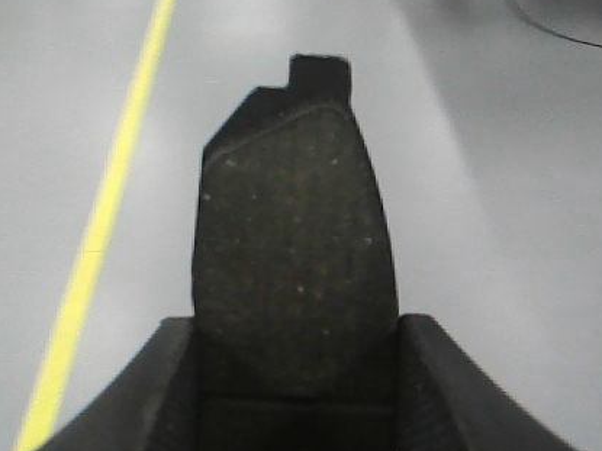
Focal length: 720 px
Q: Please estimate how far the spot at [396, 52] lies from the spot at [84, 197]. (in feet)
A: 4.3 feet.
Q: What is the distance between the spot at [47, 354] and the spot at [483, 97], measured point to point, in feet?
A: 5.1 feet.
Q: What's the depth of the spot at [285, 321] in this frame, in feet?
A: 0.4 feet.
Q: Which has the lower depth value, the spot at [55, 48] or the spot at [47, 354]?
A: The spot at [47, 354].
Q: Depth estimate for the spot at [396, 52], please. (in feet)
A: 8.6 feet.
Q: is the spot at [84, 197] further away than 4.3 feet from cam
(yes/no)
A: Yes.
